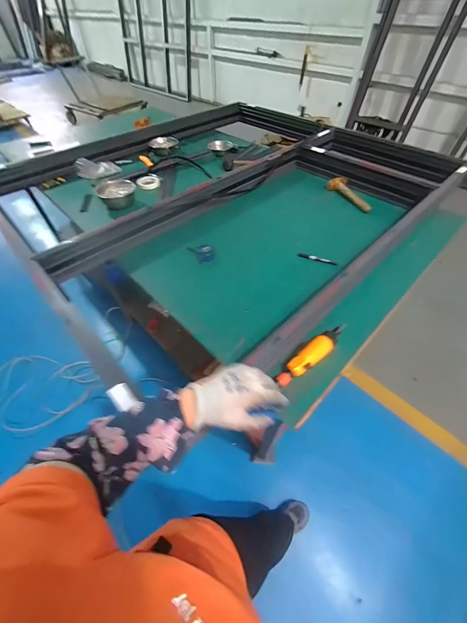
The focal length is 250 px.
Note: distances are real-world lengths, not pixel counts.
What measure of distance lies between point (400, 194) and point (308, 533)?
5.199ft

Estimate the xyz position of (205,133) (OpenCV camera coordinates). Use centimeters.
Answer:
(-19.7, -123.7, 176.8)

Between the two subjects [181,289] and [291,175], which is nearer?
[181,289]

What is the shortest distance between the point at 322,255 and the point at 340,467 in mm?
1012

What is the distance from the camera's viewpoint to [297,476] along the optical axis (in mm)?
1306

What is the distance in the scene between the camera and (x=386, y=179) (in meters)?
1.216

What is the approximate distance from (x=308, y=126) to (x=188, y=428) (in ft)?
6.470

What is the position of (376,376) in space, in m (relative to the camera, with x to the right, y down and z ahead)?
(1.192, 0.539, 2.118)

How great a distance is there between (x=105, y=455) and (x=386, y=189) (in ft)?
4.728

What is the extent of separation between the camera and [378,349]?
2.103 metres

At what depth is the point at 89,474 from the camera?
298mm

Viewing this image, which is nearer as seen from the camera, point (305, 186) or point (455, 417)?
point (305, 186)

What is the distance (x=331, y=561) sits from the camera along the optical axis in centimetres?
106.4

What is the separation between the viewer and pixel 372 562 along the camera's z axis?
1003 millimetres

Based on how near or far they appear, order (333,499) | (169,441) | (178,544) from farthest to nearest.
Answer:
(333,499) → (178,544) → (169,441)

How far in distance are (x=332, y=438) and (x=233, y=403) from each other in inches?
46.27

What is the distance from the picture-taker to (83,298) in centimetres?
199.8

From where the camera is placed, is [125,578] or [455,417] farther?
[455,417]

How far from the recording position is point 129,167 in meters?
1.461

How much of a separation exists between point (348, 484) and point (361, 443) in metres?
0.190

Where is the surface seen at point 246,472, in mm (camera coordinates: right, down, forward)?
(73, 902, 1431)

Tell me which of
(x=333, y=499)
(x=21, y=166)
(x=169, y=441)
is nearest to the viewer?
(x=169, y=441)

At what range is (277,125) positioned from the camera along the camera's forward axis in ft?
5.639
